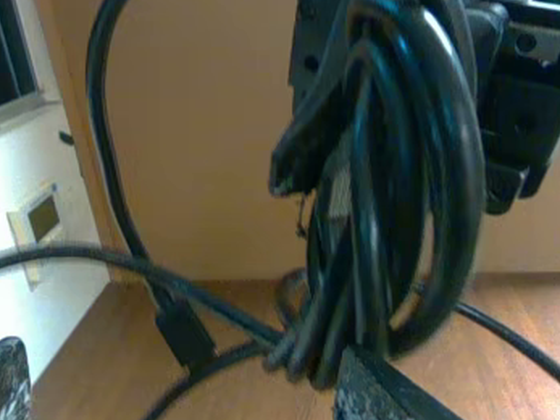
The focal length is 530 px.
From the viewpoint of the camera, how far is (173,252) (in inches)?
38.92

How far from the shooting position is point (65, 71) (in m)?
0.870

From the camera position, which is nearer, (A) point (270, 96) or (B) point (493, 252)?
(A) point (270, 96)

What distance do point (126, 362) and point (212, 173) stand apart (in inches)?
13.49

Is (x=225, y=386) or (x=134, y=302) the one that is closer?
(x=225, y=386)

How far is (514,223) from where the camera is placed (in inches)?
34.91

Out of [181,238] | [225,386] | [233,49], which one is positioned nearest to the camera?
[225,386]

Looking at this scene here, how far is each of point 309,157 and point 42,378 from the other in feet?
2.542

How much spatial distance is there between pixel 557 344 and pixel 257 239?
1.511ft

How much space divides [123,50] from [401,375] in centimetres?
86.0

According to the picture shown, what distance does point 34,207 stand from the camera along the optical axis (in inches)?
30.10

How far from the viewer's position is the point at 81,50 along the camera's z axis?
851 millimetres

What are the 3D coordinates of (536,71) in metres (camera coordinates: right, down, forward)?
(0.086, -0.047, 0.192)

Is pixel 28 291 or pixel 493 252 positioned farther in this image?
pixel 493 252

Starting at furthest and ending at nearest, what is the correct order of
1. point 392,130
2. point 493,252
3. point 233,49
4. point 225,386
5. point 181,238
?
point 181,238 → point 493,252 → point 233,49 → point 225,386 → point 392,130

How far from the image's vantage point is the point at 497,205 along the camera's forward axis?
7.95 inches

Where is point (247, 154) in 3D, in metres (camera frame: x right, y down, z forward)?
(-0.057, -0.094, 0.889)

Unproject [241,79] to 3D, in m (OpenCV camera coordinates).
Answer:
(-0.064, -0.209, 0.838)

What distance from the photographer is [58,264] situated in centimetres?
84.6

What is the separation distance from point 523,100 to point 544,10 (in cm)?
3.0

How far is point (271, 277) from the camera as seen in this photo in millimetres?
978

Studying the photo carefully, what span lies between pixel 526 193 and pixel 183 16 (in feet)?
2.342

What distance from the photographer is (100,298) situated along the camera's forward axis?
96.9 cm
